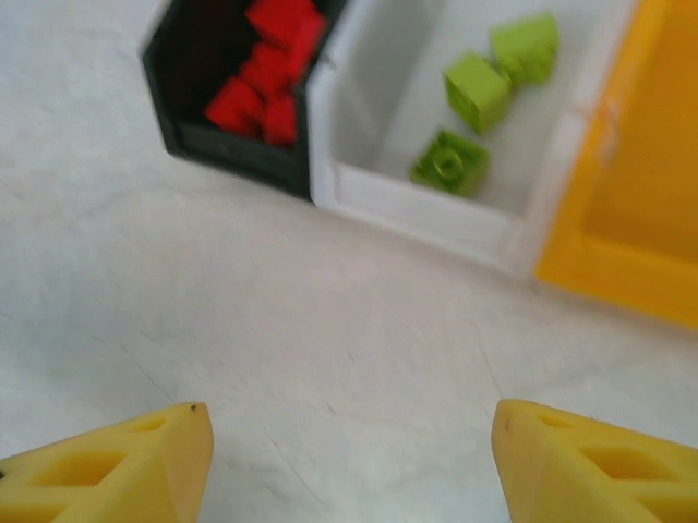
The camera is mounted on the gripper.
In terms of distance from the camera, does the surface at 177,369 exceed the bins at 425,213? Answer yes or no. yes
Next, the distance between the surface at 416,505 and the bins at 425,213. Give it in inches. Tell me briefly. The bins at 425,213 lies at a distance from the surface at 416,505 of about 5.8 in.
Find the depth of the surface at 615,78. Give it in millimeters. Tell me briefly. The distance between the lens and the surface at 615,78 is 158 mm.
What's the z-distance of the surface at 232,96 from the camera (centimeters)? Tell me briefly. The surface at 232,96 appears at a camera distance of 27.9 cm.
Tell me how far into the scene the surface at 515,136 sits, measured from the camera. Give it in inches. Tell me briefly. In this image, the depth of the surface at 515,136 is roughly 9.6 in.
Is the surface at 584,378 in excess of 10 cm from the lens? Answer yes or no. yes
